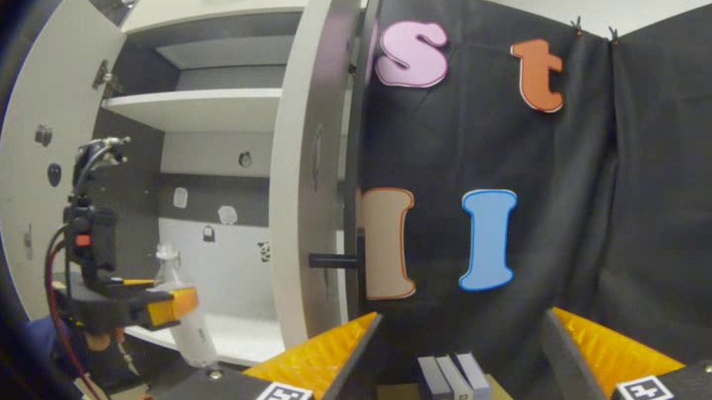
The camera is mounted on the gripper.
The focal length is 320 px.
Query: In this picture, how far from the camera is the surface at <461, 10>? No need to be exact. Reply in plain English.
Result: Depth: 72 cm.
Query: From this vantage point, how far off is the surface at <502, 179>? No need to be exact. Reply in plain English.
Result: It's about 63 cm away.
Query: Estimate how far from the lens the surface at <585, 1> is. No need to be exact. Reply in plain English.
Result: The surface at <585, 1> sits about 88 cm away.
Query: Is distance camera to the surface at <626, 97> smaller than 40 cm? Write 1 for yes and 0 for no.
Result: 0
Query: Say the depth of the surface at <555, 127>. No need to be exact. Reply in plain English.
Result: The camera is 63 cm from the surface at <555, 127>.
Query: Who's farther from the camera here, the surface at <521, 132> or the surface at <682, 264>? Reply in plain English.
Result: The surface at <521, 132> is further.
